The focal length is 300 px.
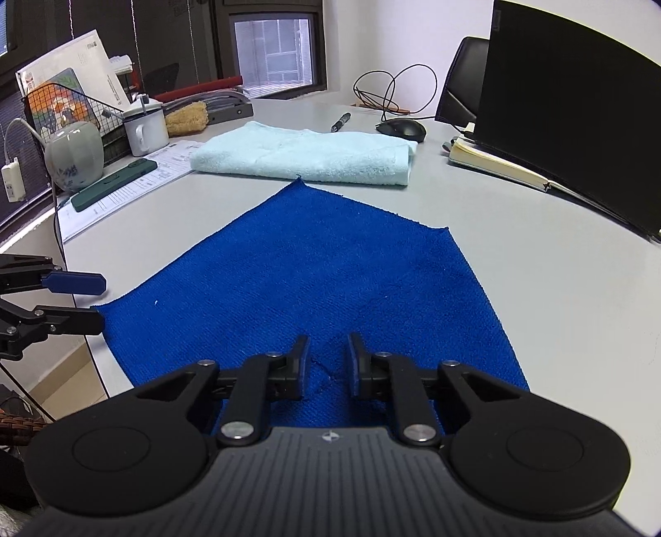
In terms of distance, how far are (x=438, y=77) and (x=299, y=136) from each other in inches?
59.07

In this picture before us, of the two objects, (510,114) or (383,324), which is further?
(510,114)

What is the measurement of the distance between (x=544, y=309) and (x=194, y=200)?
1.224ft

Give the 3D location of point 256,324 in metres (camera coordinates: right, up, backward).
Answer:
(-0.045, -0.036, -0.191)

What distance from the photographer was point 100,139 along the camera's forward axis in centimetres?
44.2

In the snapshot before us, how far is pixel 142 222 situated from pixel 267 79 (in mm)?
1469

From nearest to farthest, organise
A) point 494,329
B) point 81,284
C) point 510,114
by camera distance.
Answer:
point 494,329 → point 81,284 → point 510,114

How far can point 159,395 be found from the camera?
73mm

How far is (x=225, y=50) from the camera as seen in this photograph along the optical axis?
108.7cm

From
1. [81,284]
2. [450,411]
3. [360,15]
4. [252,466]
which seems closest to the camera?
[252,466]

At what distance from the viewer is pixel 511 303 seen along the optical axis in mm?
194

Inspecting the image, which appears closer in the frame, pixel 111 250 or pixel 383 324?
pixel 383 324

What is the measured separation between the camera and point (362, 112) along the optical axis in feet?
2.10

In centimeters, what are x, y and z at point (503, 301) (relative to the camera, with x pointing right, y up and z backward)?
(12.7, -2.3, -19.6)

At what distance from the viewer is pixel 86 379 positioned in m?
0.94

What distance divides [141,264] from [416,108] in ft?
6.04

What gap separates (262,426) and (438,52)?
1.89 metres

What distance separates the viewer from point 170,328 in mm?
190

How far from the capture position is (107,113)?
489 mm

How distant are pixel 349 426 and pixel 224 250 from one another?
18.2 centimetres

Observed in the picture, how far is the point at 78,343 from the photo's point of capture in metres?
0.95

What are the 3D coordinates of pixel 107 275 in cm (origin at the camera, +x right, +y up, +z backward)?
(-21.0, -0.7, -24.3)

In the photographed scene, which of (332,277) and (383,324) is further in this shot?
(332,277)
